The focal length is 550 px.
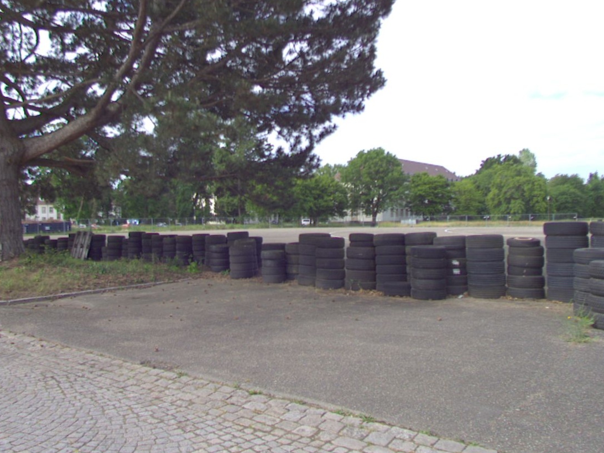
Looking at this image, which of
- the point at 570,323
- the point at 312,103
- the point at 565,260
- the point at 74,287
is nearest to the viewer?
the point at 570,323

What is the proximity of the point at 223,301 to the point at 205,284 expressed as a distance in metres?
3.13

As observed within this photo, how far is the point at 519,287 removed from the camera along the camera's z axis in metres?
9.90

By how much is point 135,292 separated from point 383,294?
5265mm

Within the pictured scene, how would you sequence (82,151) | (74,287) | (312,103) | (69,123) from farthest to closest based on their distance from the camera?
(82,151) > (69,123) > (312,103) > (74,287)

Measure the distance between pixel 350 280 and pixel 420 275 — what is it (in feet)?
6.44

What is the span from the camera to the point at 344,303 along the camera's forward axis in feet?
31.7

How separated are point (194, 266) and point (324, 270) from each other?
22.2ft

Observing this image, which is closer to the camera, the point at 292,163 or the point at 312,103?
the point at 312,103

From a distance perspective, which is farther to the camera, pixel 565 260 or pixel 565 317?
pixel 565 260

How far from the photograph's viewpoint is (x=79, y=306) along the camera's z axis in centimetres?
1006

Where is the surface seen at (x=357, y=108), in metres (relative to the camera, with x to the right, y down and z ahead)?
(1.49, -3.13, 15.12)

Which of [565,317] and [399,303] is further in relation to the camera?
[399,303]

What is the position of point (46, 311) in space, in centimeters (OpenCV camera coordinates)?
(-427, 139, 894)

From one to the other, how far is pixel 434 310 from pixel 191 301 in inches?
172

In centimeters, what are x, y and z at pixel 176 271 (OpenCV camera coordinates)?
(-340, 118, 1466)

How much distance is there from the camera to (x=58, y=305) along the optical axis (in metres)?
10.1

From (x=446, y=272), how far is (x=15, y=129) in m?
11.6

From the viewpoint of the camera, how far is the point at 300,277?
12583 mm

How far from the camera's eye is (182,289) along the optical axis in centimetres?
1235

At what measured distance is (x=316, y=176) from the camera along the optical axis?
15.8 meters

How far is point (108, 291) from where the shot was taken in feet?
38.2

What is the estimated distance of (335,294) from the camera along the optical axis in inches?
444
